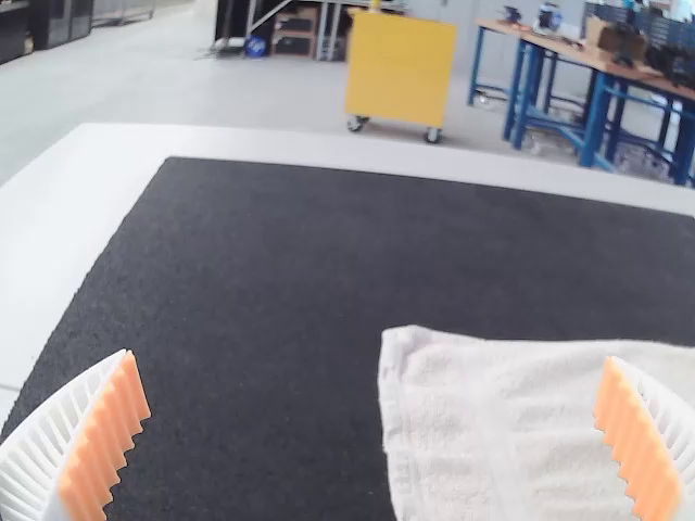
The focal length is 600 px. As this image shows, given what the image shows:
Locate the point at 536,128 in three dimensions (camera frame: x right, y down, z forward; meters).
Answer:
(1.329, -1.168, 4.639)

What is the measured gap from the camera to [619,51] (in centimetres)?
274.1

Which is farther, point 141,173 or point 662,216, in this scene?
point 662,216

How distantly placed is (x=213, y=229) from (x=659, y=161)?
4.582 meters

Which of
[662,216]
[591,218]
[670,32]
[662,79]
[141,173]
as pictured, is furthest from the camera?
[670,32]

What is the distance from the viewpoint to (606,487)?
0.357m

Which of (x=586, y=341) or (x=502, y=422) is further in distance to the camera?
(x=586, y=341)

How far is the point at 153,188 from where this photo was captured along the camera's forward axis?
72.1cm

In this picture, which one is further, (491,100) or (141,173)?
(491,100)

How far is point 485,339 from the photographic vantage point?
0.516 meters

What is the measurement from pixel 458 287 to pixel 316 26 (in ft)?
19.788

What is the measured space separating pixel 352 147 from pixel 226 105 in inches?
128.97

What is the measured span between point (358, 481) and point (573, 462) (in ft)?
0.503

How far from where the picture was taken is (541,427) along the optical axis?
414 millimetres

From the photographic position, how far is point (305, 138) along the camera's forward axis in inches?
39.46

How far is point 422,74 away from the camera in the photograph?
3.634 metres

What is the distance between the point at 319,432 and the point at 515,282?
0.314 m

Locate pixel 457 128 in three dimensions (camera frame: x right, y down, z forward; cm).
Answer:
(62.2, -106.7, 435.3)

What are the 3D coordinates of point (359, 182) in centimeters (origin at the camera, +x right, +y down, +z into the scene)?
(-2.0, -12.2, 82.6)

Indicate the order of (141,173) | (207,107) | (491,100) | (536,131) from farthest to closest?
1. (491,100)
2. (536,131)
3. (207,107)
4. (141,173)

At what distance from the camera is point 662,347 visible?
53.7 cm

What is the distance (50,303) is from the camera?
45.9cm

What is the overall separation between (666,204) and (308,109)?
3435 mm
